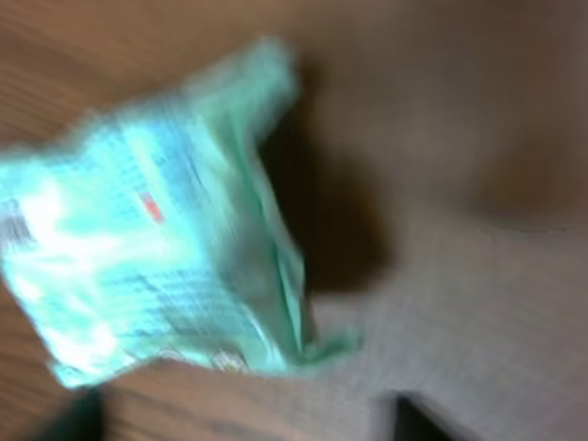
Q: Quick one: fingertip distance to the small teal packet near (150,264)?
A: 4.7 cm
